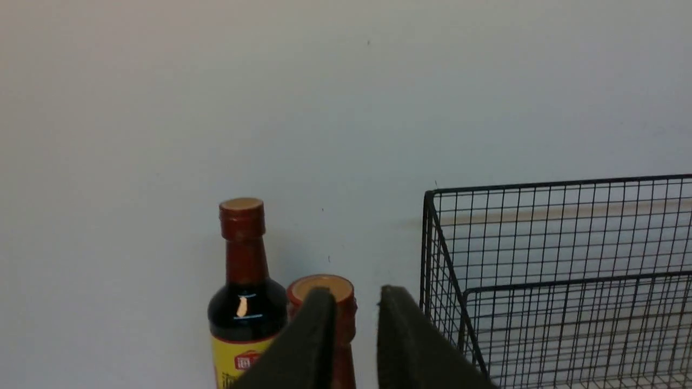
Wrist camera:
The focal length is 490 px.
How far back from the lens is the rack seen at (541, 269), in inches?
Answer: 18.8 inches
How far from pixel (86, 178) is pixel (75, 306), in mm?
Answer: 123 millimeters
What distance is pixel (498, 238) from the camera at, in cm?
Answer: 46.4 centimeters
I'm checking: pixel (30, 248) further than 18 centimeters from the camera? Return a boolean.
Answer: True
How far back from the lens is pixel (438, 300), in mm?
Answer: 432 millimeters
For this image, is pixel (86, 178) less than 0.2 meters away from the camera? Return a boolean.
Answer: False
